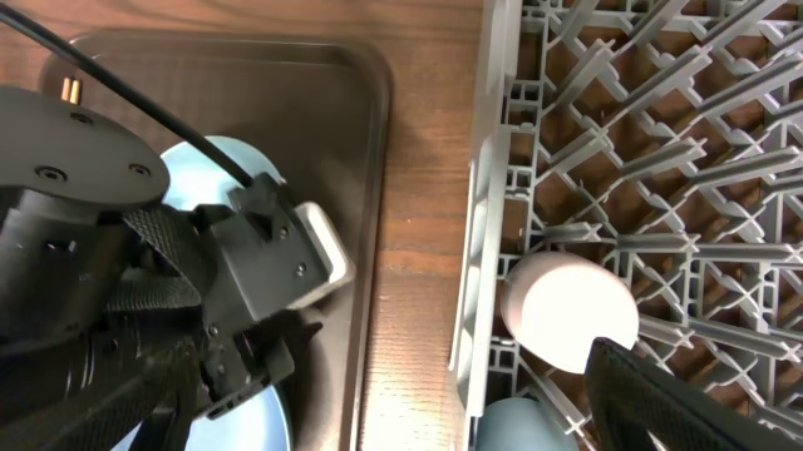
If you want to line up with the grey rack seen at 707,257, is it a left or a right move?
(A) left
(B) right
B
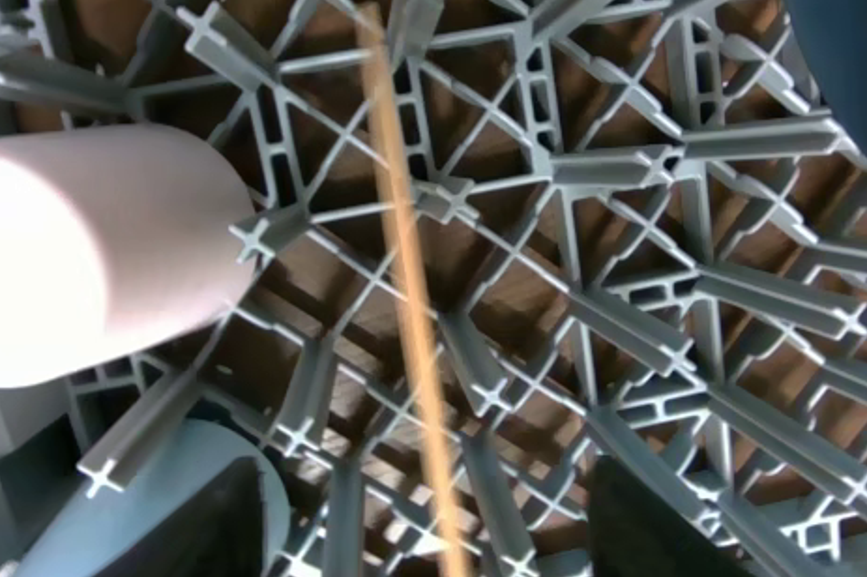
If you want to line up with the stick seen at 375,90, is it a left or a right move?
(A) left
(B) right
A
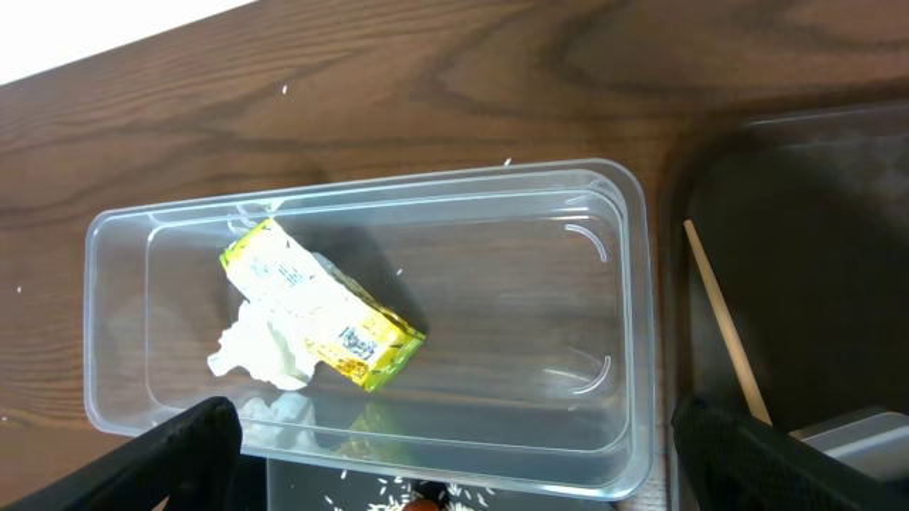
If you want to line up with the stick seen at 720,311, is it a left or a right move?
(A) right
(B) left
A
